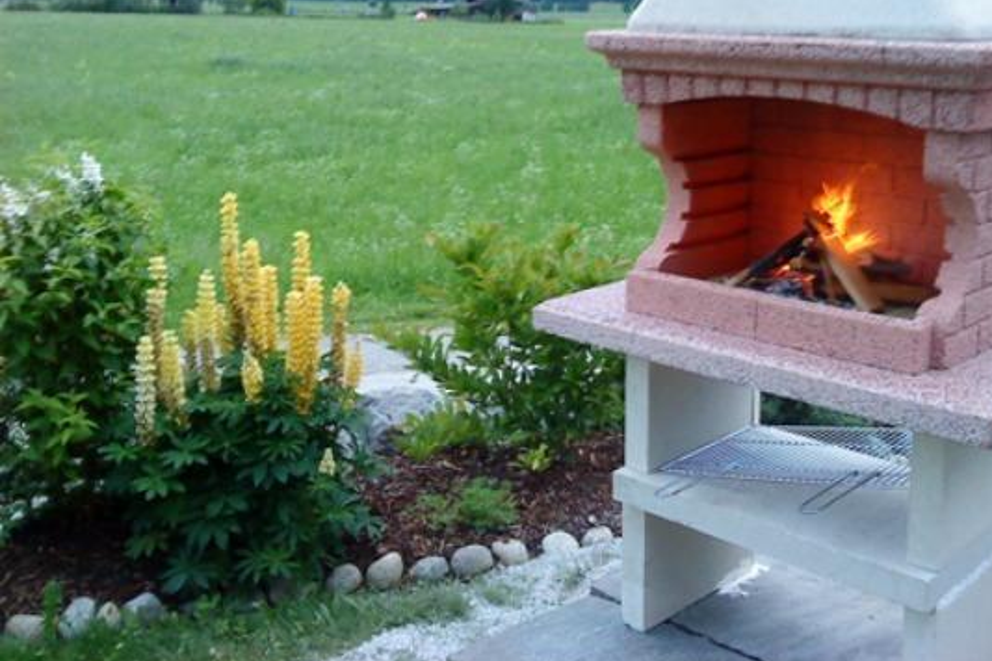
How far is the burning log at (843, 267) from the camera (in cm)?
364.3
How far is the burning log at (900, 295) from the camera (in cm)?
372.9
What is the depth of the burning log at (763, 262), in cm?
389.5
